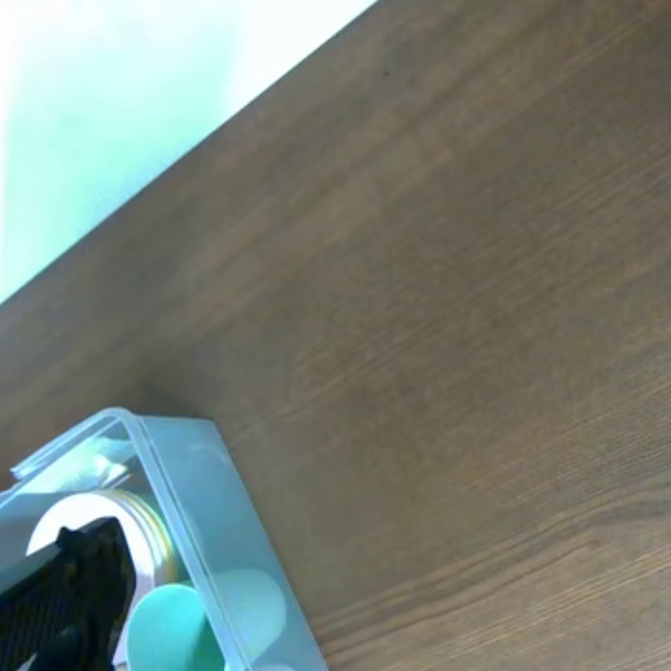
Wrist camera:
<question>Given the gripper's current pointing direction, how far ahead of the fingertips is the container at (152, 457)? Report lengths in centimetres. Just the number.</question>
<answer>25.2</answer>
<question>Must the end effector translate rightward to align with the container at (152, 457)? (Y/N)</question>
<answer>N</answer>
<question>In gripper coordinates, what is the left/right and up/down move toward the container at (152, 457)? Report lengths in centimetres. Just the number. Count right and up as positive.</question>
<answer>-17.9, -17.1</answer>
